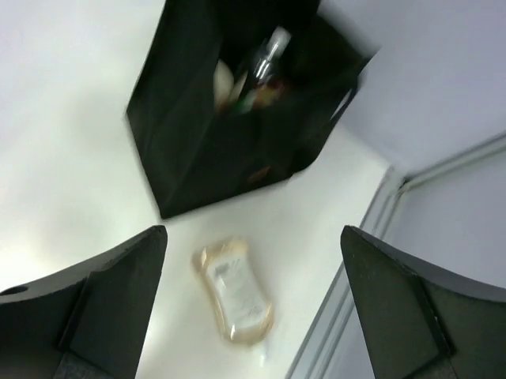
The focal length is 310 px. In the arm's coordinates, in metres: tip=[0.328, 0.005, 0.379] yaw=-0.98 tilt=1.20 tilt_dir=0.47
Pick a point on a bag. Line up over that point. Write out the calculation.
Bag: pixel (204, 157)
Where the gripper would land: (185, 275)
Error right in the image ≈ -0.003 m
Error up in the image ≈ 0.118 m
Image right, in the arm's axes = (cos(yaw), sin(yaw)) = (cos(-0.98), sin(-0.98)) = (0.557, -0.830)
Image up, in the arm's axes = (-sin(yaw), cos(yaw)) = (0.830, 0.557)
Move = error right * image right + error up * image up = -0.003 * (0.557, -0.830) + 0.118 * (0.830, 0.557) = (0.096, 0.068) m
Goal = tip + move = (0.328, 0.005) + (0.096, 0.068) = (0.424, 0.073) m
Length of the move = sqrt(0.096^2 + 0.068^2) = 0.118 m
Lined up to begin with (within 0.02 m)? 0.118 >= 0.02, so no
